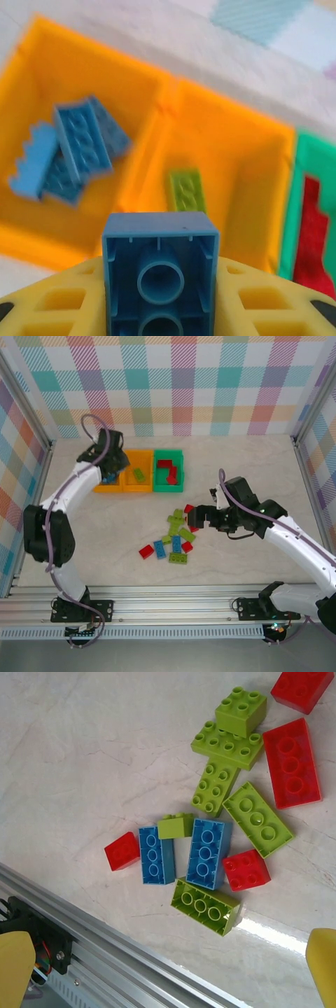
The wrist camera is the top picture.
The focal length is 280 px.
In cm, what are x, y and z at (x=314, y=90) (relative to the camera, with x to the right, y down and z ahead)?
(19.9, -10.5, 37.7)

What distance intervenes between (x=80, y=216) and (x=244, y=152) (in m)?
0.18

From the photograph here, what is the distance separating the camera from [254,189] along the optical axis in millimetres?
263

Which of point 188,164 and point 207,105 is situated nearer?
point 207,105

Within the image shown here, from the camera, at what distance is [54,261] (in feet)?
0.67

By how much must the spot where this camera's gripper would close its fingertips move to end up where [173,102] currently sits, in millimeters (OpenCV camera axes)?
(7, -89, 129)

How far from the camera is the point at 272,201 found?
22.9 cm

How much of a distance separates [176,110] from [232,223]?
12.8cm

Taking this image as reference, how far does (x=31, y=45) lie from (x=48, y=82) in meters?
0.06

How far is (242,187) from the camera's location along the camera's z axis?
0.939ft

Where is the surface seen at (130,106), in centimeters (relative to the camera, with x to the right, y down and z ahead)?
(-3.7, -6.1, 27.2)

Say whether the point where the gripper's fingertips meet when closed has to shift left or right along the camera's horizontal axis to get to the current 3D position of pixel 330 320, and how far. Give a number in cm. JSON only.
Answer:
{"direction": "right", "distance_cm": 3.6}

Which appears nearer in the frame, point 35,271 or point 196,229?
point 196,229

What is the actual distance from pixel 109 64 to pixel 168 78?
5.0 cm

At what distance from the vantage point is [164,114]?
0.22m

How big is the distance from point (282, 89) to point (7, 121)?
32.0 cm

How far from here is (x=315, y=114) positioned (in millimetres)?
367

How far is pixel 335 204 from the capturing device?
12.39 inches

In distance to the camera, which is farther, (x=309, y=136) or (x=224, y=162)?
(x=224, y=162)

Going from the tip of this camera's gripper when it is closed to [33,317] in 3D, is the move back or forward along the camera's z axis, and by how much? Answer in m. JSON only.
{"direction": "back", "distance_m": 0.037}

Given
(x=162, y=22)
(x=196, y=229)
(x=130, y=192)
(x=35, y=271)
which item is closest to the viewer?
(x=196, y=229)

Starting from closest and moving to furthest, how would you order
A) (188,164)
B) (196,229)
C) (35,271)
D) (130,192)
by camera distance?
1. (196,229)
2. (130,192)
3. (35,271)
4. (188,164)

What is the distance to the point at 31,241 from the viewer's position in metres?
0.20

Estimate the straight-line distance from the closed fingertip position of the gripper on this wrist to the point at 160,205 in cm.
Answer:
18.2

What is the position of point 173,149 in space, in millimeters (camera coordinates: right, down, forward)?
(5, -20, 293)

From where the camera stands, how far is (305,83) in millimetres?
376

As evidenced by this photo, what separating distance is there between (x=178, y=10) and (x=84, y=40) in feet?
0.60
